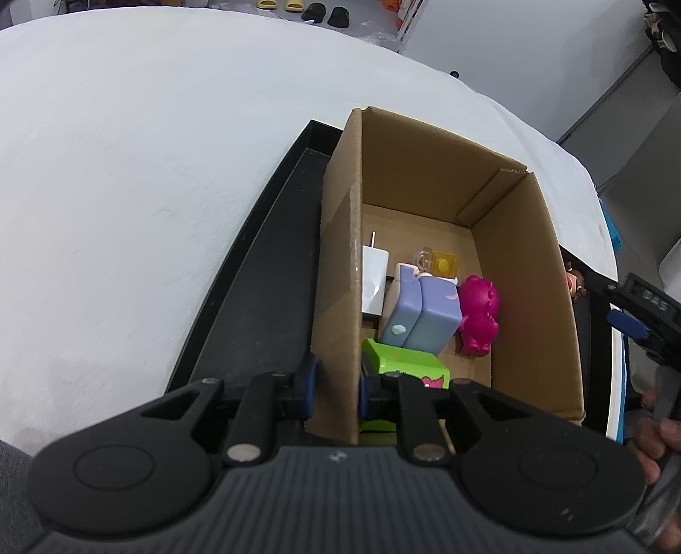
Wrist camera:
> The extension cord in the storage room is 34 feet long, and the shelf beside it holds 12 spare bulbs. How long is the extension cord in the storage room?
34 feet
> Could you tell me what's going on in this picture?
A black robotic gripper is positioned by a cardboard box holding a few small colourful items, on a table with a white covering.
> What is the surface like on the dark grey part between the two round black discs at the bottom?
It is lined with fine parallel ridges.
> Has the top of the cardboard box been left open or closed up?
Left open
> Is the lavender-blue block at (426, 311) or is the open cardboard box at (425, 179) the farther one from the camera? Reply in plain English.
The open cardboard box is farther.
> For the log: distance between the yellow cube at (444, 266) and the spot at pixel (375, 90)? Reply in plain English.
About 28.2 cm.
